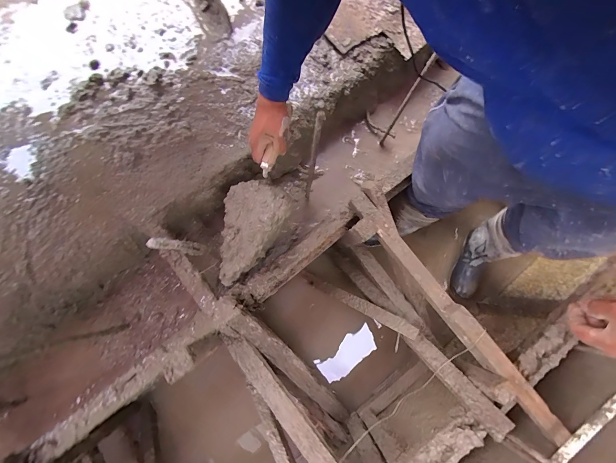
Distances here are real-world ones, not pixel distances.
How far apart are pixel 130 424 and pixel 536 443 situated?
119.5 cm

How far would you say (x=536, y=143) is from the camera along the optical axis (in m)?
0.321

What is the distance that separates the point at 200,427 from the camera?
112.7 cm

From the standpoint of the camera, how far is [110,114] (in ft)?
2.332

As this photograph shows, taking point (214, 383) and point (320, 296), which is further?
point (320, 296)

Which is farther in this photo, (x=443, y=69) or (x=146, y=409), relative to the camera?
(x=146, y=409)

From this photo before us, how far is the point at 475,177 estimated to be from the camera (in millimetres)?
596

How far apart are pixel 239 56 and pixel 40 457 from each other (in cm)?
101.0

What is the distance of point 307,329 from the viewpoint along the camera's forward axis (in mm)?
1374

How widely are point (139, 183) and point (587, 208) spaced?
0.884m

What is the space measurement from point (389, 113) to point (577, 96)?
0.782 meters

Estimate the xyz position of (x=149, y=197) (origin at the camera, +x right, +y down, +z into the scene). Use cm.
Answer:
(-36.7, -7.9, 69.4)

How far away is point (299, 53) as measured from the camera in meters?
0.517

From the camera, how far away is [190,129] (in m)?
0.718

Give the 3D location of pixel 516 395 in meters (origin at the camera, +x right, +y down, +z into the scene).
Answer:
(0.472, 0.371, 0.681)

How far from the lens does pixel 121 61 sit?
28.76 inches

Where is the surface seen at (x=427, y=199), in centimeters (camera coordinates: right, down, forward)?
(30.8, -8.0, 77.9)

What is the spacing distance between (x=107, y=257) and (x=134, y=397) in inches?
12.82

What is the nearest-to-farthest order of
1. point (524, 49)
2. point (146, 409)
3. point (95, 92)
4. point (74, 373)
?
point (524, 49) → point (95, 92) → point (74, 373) → point (146, 409)

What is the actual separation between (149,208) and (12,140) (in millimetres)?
323

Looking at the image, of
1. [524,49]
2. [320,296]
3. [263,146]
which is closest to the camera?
[524,49]

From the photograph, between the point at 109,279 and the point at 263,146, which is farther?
the point at 109,279

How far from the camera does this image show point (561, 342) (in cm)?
76.1
